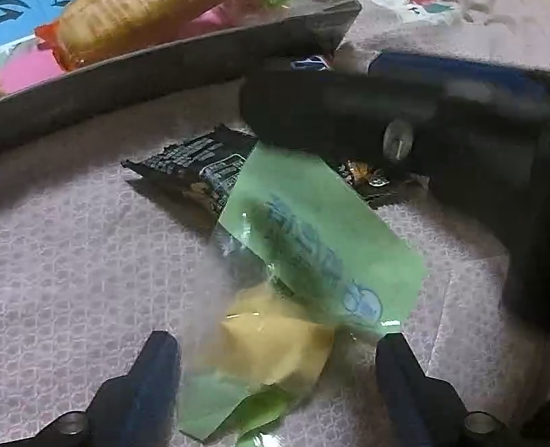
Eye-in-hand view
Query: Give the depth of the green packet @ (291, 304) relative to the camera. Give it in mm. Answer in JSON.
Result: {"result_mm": 119}
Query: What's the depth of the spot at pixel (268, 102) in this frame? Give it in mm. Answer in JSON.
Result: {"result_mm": 83}
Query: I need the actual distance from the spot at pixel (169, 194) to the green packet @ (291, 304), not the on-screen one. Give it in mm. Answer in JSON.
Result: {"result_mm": 56}
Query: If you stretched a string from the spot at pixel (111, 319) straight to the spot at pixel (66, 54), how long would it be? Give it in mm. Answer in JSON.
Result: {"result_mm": 91}
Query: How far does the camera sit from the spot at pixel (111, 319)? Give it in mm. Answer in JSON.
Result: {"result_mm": 116}
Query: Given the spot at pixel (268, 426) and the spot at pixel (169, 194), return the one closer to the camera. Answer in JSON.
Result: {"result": "spot at pixel (268, 426)"}
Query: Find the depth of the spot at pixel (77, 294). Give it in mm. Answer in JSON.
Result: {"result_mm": 115}
